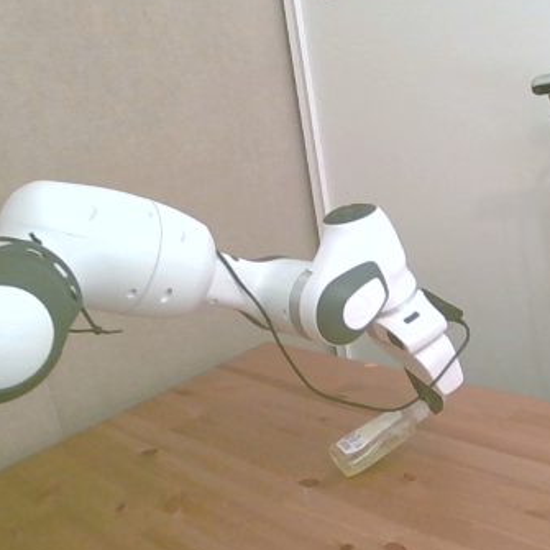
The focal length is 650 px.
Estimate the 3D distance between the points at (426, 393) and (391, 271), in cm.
22.0
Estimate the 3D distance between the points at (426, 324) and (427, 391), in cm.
15.6
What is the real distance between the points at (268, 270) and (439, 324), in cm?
22.1
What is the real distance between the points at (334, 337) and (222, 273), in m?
0.15
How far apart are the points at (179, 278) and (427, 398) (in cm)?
47.3
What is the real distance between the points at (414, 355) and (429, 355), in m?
0.02
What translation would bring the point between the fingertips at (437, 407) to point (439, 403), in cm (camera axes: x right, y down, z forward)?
0.1, -1.0, -1.5
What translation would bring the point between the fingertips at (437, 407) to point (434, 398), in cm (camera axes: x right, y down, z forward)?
-0.8, -2.0, -2.7
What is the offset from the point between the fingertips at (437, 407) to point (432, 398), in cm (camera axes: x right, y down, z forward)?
-1.0, -2.0, -2.9
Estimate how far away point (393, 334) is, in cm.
80.5
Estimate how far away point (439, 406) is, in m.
0.94
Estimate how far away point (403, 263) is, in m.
0.81
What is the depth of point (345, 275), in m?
0.74
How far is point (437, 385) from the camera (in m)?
0.81
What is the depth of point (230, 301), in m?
0.76
